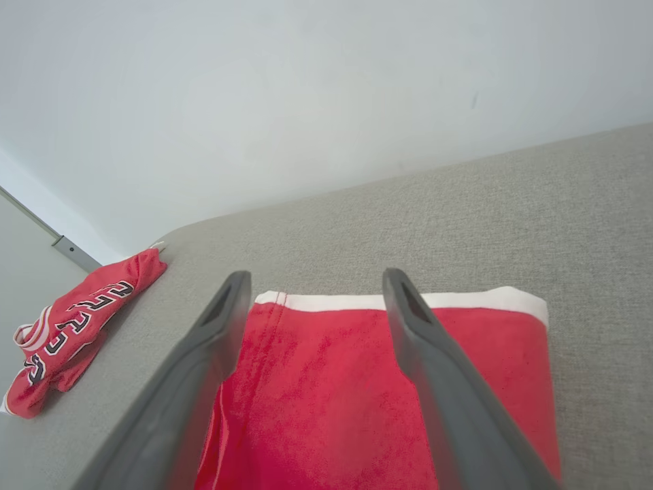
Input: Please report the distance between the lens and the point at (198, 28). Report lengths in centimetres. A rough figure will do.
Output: The point at (198, 28) lies at roughly 48 cm from the camera.
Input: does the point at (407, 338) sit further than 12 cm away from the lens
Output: No.
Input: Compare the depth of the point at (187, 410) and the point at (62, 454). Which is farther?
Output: From the camera's viewpoint, the farther of the point at (187, 410) and the point at (62, 454) is the point at (62, 454).
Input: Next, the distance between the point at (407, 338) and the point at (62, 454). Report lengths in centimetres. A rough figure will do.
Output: The point at (407, 338) and the point at (62, 454) sit about 39 cm from each other.
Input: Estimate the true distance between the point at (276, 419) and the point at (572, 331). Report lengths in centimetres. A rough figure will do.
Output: Measured point to point, the point at (276, 419) and the point at (572, 331) are 15 cm apart.
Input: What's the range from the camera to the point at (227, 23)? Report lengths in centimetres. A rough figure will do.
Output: Relative to the camera, the point at (227, 23) sits at a depth of 46 cm.
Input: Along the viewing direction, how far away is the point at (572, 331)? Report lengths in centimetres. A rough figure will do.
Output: Seen from the camera, the point at (572, 331) lies at a depth of 16 cm.
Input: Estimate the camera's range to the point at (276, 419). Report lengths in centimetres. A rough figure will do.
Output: The depth of the point at (276, 419) is 15 cm.
